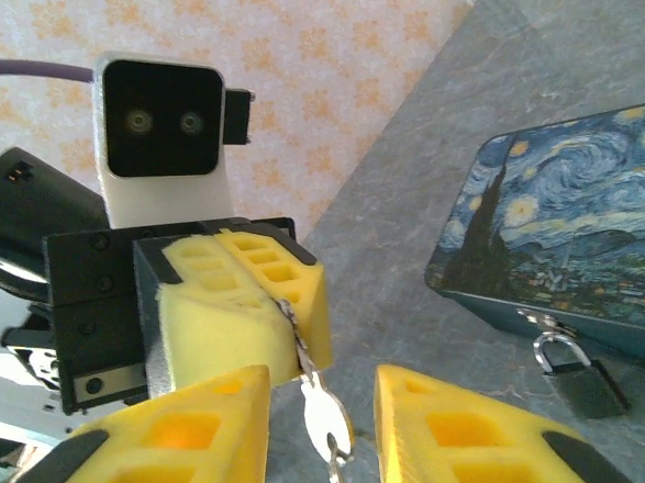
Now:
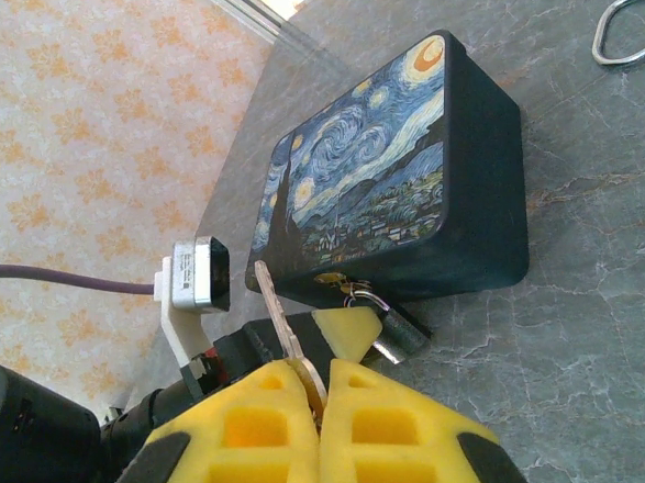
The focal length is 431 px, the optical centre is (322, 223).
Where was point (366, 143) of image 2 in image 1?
[628, 186]
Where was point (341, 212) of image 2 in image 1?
[574, 254]
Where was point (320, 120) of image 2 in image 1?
[557, 133]
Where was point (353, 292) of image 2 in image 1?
[552, 334]
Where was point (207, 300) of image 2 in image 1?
moved
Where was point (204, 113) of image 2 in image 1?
[379, 65]
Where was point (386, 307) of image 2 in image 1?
[586, 362]
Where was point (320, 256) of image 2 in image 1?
[535, 292]
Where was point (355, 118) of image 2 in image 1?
[614, 149]
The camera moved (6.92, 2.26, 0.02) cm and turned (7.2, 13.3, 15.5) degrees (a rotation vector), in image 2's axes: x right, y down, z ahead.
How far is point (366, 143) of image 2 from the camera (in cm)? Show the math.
In image 1: (628, 186)
Lens distortion: small
Without the rotation = (628, 186) rotated by (-7.2, -13.3, -15.5) degrees = (484, 183)
Disparity in x = 484 - 366 = 118 px
Pixels from centre = 484 - 322 = 162 px
Depth = (focal length × move right - pixels from centre × move ahead) / disparity = (431 × 6.92 - 162 × 0.02) / 118 = (2982.52 - 3.24) / 118 = 2979.28 / 118 = 25.2 cm
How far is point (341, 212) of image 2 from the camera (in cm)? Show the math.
In image 1: (574, 254)
Lens distortion: small
Without the rotation = (574, 254) rotated by (-7.2, -13.3, -15.5) degrees = (462, 253)
Disparity in x = 462 - 341 = 121 px
Pixels from centre = 462 - 322 = 140 px
Depth = (focal length × move right - pixels from centre × move ahead) / disparity = (431 × 6.92 - 140 × 0.02) / 121 = (2982.52 - 2.8) / 121 = 2979.72 / 121 = 24.6 cm
